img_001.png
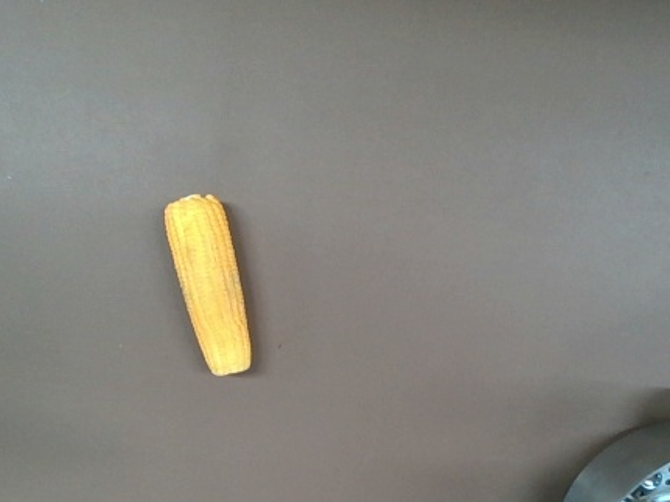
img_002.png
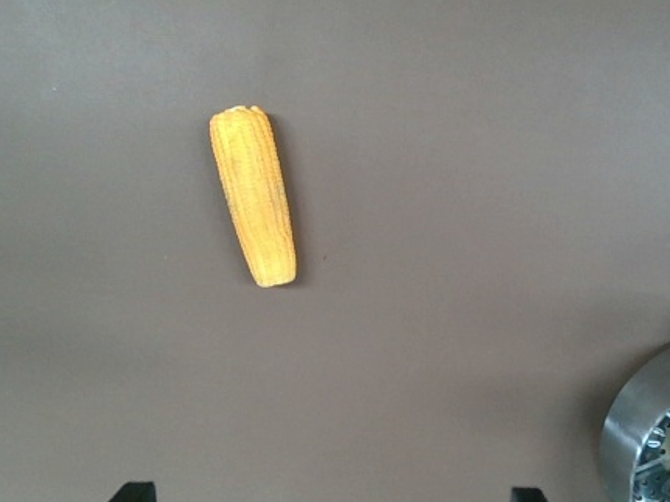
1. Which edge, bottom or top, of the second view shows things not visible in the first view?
bottom
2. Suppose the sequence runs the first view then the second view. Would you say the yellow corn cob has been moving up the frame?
yes
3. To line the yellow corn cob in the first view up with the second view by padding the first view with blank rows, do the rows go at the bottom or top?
bottom
